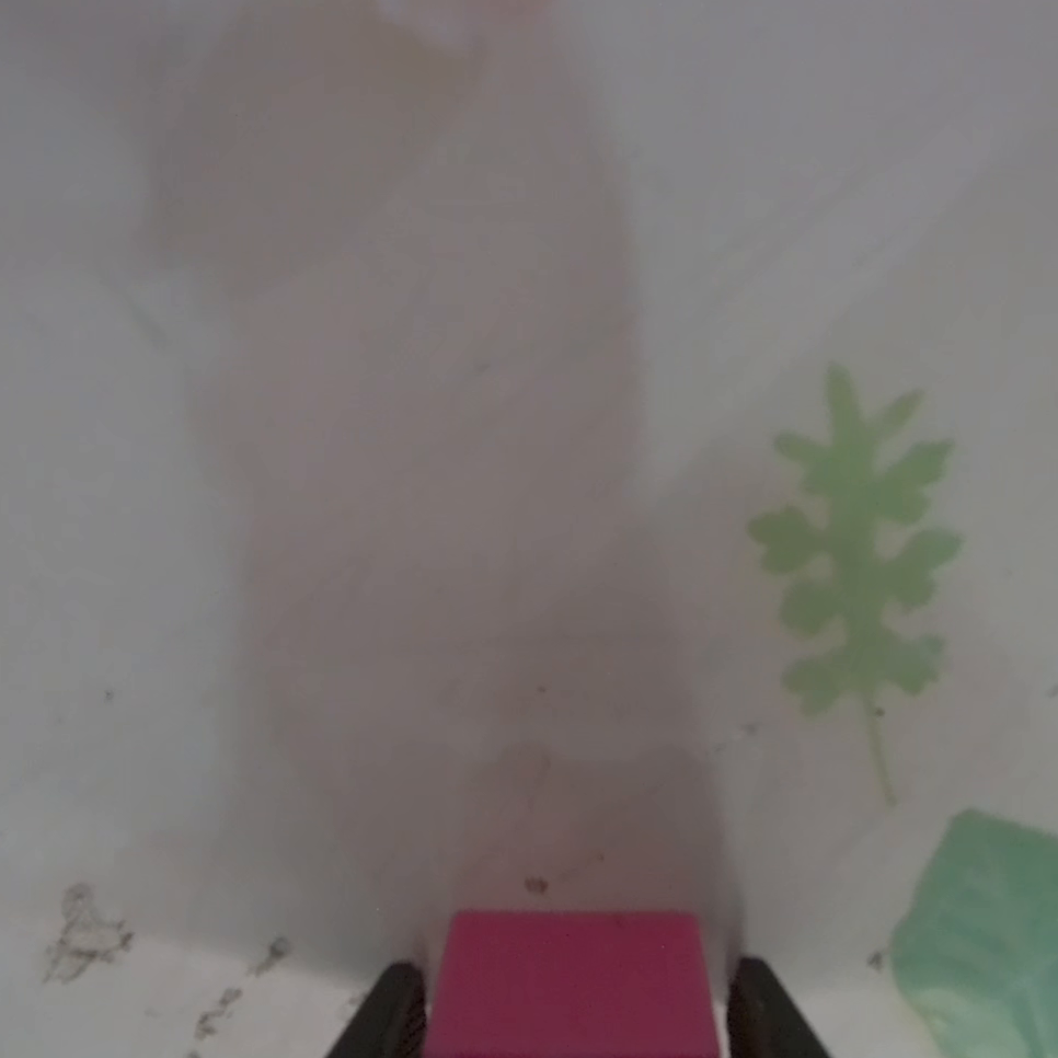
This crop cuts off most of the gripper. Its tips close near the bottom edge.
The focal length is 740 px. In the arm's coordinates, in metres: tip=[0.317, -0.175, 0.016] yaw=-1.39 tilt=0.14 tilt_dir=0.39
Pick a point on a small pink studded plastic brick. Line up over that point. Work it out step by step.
Small pink studded plastic brick: pixel (573, 1012)
Spot straight below the gripper: (582, 1006)
Error right in the picture ≈ -0.001 m
Error up in the picture ≈ 0.009 m
Picture right, in the arm's axes = (cos(yaw), sin(yaw)) = (cos(-1.39), sin(-1.39)) = (0.180, -0.984)
Picture up, in the arm's axes = (-sin(yaw), cos(yaw)) = (0.984, 0.180)
Move = error right × picture right + error up × picture up = -0.001 × (0.180, -0.984) + 0.009 × (0.984, 0.180) = (0.009, 0.003) m
New position = tip + move = (0.317, -0.175) + (0.009, 0.003) = (0.326, -0.172) m
Distance to move = √(0.009² + 0.003²) = 0.009 m
Lined up already (within 0.02 m)? 0.009 < 0.02, so yes
